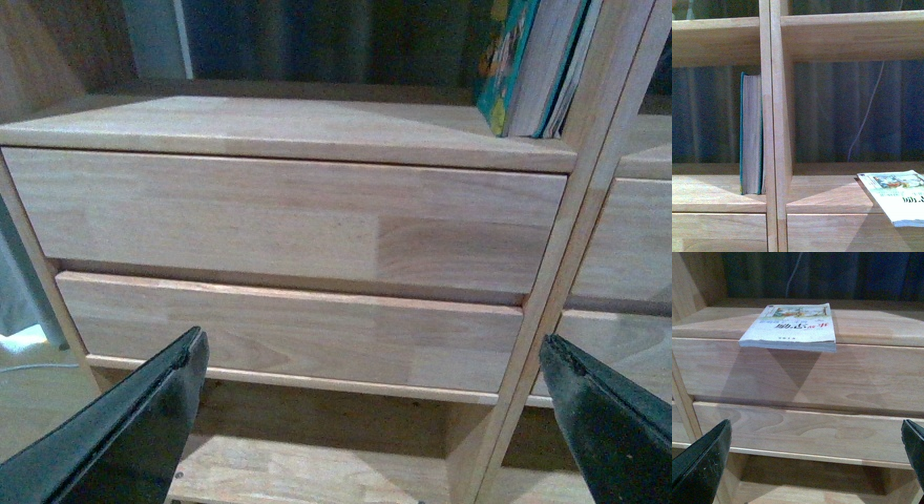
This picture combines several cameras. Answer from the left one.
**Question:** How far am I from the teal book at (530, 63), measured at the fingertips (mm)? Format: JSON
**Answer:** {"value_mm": 362}

